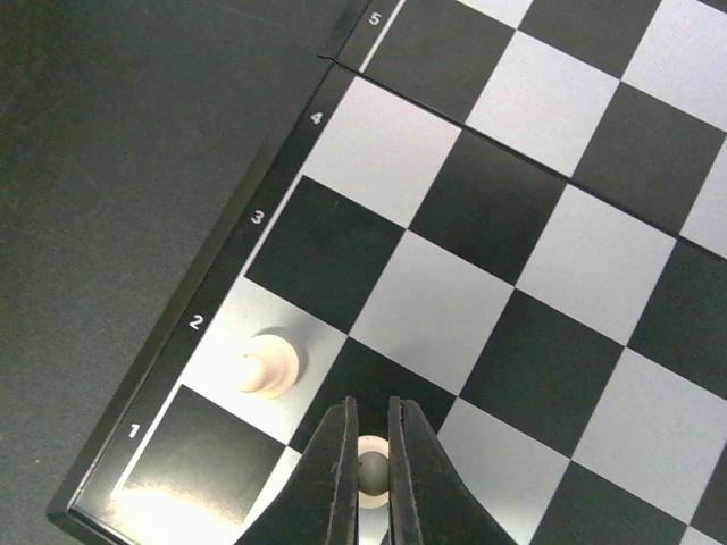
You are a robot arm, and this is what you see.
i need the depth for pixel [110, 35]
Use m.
Approximately 0.141 m.
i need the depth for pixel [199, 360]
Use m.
Approximately 0.114 m.
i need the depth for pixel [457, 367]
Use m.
Approximately 0.112 m.
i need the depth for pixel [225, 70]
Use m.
Approximately 0.139 m.
